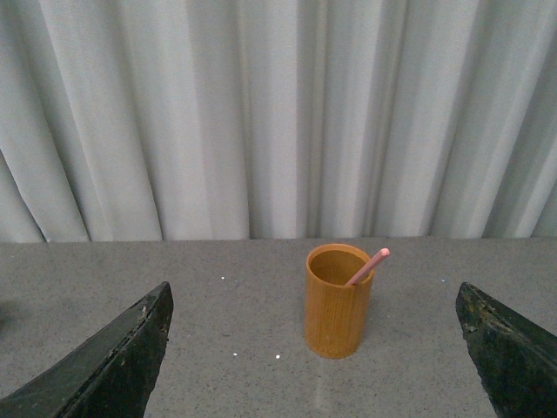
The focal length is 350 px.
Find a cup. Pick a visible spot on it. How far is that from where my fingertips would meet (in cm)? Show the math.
Where the fingertips would meet: at (305, 291), depth ≈ 10.0 cm
Cup: at (335, 306), depth ≈ 39.9 cm
Forward = object depth - fingertip depth = 39.9 - 10.0 = 29.9 cm
Right of the fingertips ≈ 5.7 cm
Down from the fingertips ≈ 8.5 cm
Total distance = √(forward² + right² + down²) = √(29.9² + 5.7² + 8.5²) = 31.6 cm
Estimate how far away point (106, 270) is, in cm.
59.7
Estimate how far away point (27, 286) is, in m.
0.566
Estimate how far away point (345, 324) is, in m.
0.414
